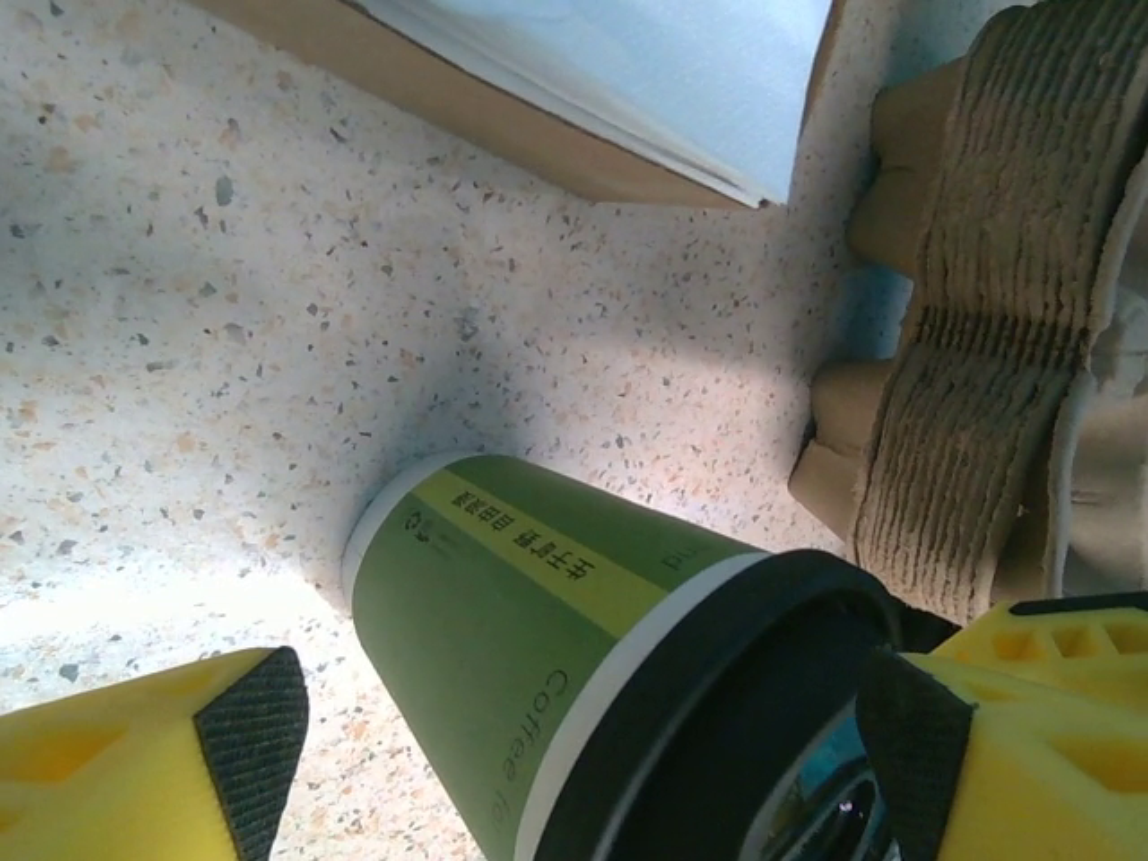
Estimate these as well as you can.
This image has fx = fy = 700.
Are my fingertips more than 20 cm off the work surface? no
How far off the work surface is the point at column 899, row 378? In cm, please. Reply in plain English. It's 4.4 cm up.
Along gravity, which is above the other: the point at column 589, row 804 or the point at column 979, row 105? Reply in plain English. The point at column 589, row 804 is higher.
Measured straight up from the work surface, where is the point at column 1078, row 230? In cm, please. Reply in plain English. Its height is 8.7 cm.
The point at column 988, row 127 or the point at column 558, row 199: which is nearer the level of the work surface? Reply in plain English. It's the point at column 558, row 199.
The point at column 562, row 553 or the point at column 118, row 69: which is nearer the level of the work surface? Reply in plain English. The point at column 118, row 69 is lower.
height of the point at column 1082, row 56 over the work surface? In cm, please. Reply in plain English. Its height is 7.5 cm.
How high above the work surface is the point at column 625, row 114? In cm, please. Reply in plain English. It's 5.9 cm up.
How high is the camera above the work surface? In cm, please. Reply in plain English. The camera is at 15.7 cm.
